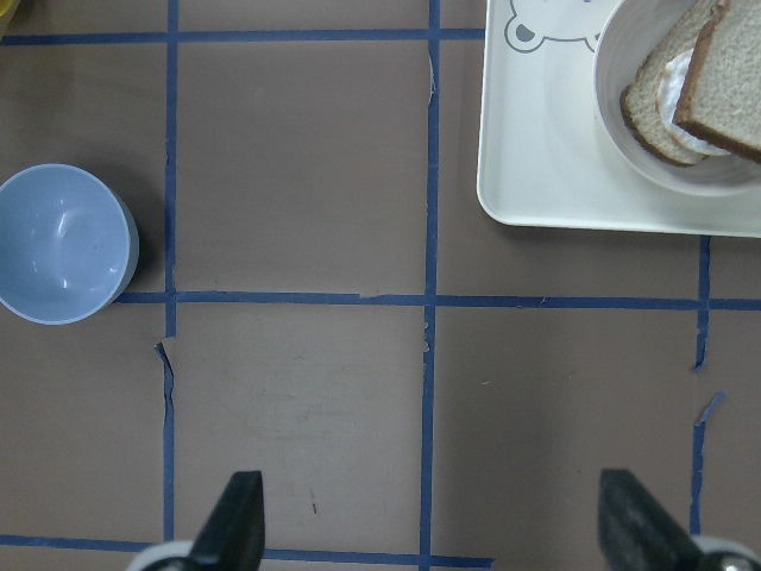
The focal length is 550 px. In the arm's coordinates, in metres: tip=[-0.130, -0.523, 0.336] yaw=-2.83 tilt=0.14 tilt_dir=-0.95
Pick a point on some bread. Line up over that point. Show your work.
Bread: at (731, 71)
Where the gripper would land: (418, 359)
Offset right in the picture ≈ 0.253 m
Offset up in the picture ≈ 0.231 m
Picture right, in the arm's axes = (cos(yaw), sin(yaw)) = (cos(-2.83), sin(-2.83)) = (-0.952, -0.307)
Picture up, in the arm's axes = (-sin(yaw), cos(yaw)) = (0.307, -0.952)
Move = offset right × picture right + offset up × picture up = 0.253 × (-0.952, -0.307) + 0.231 × (0.307, -0.952) = (-0.170, -0.298) m
Goal = tip + move = (-0.130, -0.523) + (-0.170, -0.298) = (-0.300, -0.821) m
Distance to move = √((-0.170)² + (-0.298)²) = 0.343 m
Lined up before moving (within 0.02 m)? 0.343 ≥ 0.02, so no
